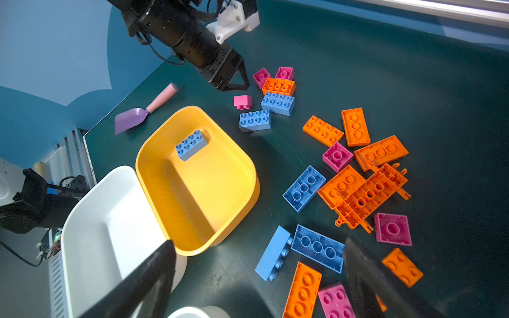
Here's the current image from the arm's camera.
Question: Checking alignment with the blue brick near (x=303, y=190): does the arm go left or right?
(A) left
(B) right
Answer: B

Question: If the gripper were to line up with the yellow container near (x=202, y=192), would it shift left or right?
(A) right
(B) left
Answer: B

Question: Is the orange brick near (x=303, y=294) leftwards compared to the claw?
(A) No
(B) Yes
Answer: A

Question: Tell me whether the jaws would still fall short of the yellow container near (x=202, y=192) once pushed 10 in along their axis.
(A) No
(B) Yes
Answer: A

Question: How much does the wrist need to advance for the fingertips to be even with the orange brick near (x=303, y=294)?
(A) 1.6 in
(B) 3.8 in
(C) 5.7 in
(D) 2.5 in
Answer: D

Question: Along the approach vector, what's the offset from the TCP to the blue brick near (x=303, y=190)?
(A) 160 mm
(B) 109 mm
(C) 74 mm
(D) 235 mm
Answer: A

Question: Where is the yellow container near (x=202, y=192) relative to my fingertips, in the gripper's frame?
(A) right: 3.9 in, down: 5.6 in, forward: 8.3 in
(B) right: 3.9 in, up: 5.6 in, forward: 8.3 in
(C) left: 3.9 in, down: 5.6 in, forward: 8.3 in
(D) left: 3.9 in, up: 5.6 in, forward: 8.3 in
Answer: C

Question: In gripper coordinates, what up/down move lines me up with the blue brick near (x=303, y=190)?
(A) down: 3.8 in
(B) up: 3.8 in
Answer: A

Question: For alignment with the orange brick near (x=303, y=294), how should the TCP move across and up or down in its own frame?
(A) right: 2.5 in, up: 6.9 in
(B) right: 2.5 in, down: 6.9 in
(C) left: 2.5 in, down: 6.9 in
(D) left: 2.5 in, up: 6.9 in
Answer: B

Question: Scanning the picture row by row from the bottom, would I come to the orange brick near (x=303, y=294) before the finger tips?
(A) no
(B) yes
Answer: B

